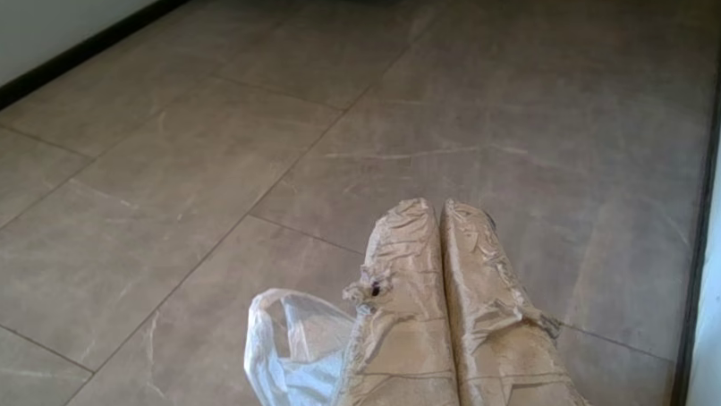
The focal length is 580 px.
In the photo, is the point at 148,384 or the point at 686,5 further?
the point at 686,5

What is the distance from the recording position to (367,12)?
187.1cm

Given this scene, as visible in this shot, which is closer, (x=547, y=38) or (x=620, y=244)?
(x=620, y=244)

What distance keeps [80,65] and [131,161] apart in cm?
52.0

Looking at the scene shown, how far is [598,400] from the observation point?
0.829 m

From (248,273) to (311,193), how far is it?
0.795ft

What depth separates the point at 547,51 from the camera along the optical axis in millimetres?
1672

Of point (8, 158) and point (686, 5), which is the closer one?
point (8, 158)

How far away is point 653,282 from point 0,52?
5.081 ft

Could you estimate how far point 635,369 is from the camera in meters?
0.872

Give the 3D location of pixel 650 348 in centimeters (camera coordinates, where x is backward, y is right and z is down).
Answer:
(-90.0, 47.1, 23.5)

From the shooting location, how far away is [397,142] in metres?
1.344

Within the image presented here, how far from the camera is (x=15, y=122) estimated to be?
1.442 m

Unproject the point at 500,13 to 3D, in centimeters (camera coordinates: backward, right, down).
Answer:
(-186.1, 44.3, -59.4)

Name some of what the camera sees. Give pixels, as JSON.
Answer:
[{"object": "bag", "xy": [291, 357]}]

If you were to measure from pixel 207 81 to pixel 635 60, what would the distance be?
118.3cm

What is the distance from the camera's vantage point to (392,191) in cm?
120.6

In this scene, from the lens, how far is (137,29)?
1.808 m
